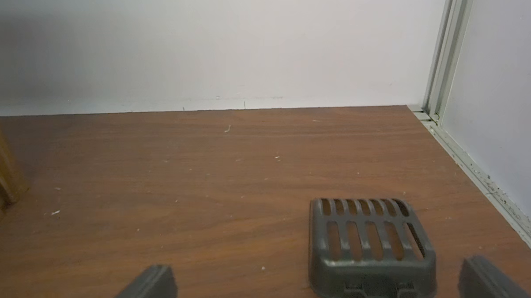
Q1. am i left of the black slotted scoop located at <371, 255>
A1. yes

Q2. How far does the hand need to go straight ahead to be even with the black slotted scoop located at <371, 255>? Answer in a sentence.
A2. The remaining forward travel before the fingers are even with the black slotted scoop located at <371, 255> is 0.086 m.

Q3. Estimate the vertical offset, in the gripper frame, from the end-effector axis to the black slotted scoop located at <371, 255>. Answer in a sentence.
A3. The gripper's vertical error to the black slotted scoop located at <371, 255>, expressed in its own frame, is 0.097 m down.

